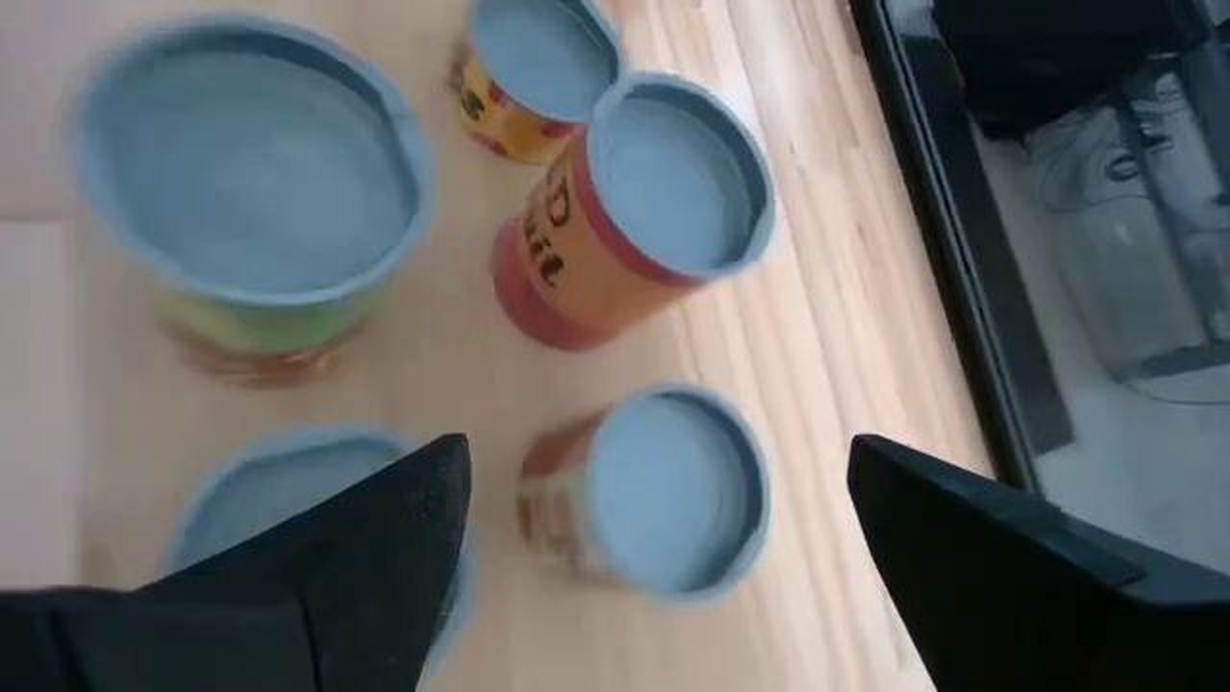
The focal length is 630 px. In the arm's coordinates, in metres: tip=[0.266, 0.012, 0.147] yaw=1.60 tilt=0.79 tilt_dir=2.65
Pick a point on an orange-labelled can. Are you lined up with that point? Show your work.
Orange-labelled can: at (654, 491)
Going straight down, the gripper lands at: (452, 506)
Error right in the picture ~ 0.036 m
Error up in the picture ~ 0.001 m
Picture right, in the arm's axes = (cos(yaw), sin(yaw)) = (cos(1.60), sin(1.60)) = (-0.029, 1.000)
Picture up, in the arm's axes = (-sin(yaw), cos(yaw)) = (-1.000, -0.029)
Move = error right * picture right + error up * picture up = 0.036 * (-0.029, 1.000) + 0.001 * (-1.000, -0.029) = (-0.002, 0.036) m
Goal = tip + move = (0.266, 0.012) + (-0.002, 0.036) = (0.264, 0.048) m
Distance to move = sqrt((-0.002)**2 + 0.036**2) = 0.036 m
Lined up (within 0.02 m)? 0.036 >= 0.02, so no
